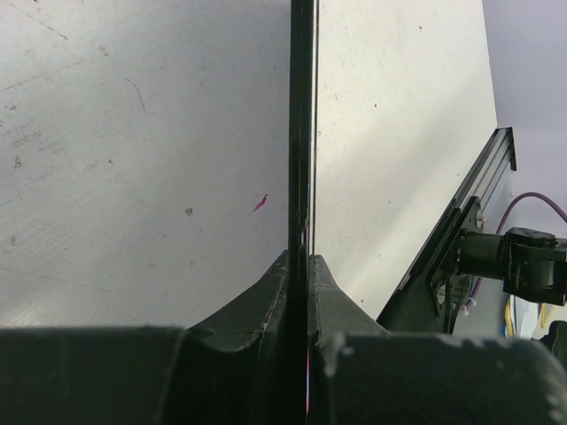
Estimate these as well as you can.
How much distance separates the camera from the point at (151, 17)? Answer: 210 millimetres.
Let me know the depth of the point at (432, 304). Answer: 487 millimetres.
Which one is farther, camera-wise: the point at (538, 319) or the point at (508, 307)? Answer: The point at (538, 319).
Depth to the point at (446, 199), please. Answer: 506 millimetres.
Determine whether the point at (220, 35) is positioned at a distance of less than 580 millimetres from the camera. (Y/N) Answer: Y.
